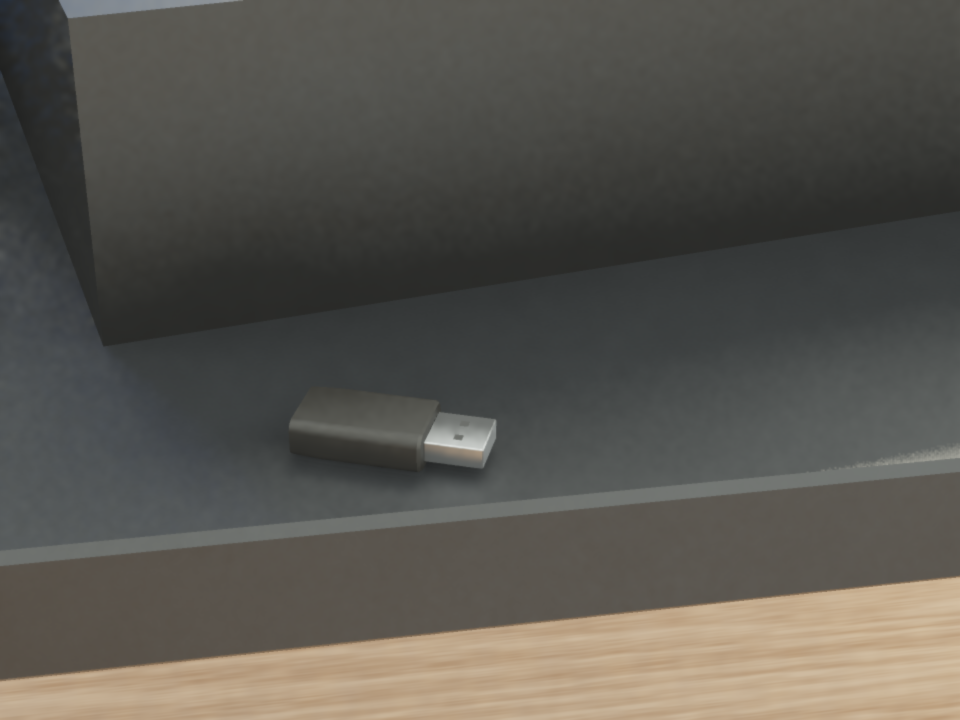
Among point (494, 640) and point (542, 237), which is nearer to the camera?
point (542, 237)

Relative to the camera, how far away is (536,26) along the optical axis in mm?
396

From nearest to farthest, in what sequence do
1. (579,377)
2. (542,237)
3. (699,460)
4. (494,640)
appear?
(699,460), (579,377), (542,237), (494,640)

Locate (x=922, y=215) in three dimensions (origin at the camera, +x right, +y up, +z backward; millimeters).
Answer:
(113, 37, -459)

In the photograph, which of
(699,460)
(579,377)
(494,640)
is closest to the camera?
(699,460)

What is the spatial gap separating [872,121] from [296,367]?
0.157 m

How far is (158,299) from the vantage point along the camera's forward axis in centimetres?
39.6

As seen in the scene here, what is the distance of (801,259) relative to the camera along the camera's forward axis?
437 mm

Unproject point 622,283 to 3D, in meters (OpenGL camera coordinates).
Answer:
(0.034, 0.018, -0.425)

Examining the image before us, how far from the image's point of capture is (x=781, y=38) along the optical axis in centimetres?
42.0

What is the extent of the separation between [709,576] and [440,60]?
0.126 metres

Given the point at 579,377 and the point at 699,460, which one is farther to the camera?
the point at 579,377

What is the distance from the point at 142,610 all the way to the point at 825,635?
48.32 inches

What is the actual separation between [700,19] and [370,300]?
9.9 centimetres

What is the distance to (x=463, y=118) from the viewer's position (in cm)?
40.1

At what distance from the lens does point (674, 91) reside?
16.39 inches

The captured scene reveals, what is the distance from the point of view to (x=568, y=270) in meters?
0.429

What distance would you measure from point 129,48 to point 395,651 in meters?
1.151

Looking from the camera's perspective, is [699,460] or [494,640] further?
[494,640]

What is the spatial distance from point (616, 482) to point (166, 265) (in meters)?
0.113

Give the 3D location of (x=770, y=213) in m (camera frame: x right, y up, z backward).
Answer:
(0.071, 0.036, -0.442)

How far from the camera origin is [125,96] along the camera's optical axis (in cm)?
37.1

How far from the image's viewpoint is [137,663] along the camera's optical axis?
345 mm
